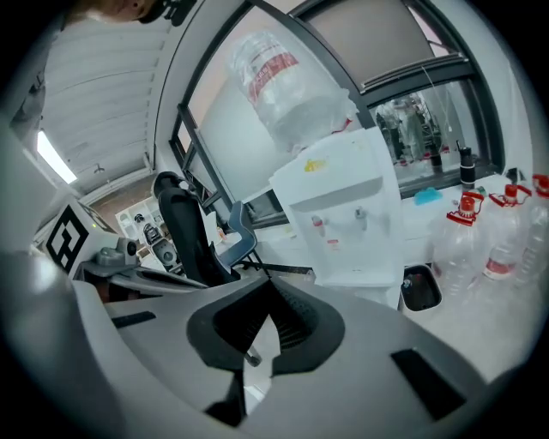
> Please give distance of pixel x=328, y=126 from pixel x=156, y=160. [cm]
340.6 centimeters
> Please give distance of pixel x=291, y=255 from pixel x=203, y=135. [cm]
186.8 centimeters
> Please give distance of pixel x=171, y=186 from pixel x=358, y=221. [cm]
77.0 centimeters
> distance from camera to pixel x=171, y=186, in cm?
54.4 centimeters
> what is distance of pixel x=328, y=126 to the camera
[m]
0.294 meters
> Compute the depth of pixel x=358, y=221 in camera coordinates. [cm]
26.4 centimeters
